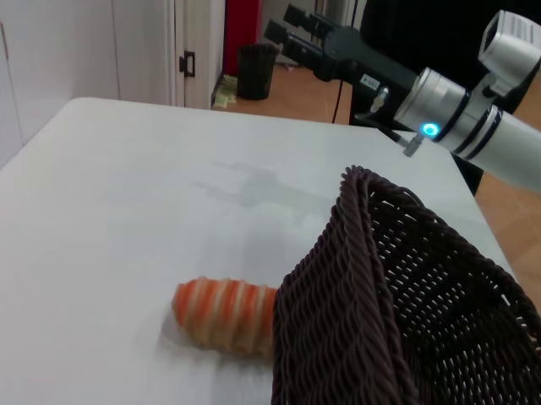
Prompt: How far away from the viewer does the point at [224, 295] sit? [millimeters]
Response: ~486 mm.

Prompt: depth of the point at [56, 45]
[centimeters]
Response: ~80.4 cm.

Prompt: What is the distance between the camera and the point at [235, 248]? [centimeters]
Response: ~61.9 cm.

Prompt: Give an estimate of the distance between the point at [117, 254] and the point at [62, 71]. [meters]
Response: ~0.403 m.

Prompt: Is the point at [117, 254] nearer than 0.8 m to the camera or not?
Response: Yes.

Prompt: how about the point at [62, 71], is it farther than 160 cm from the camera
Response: No.

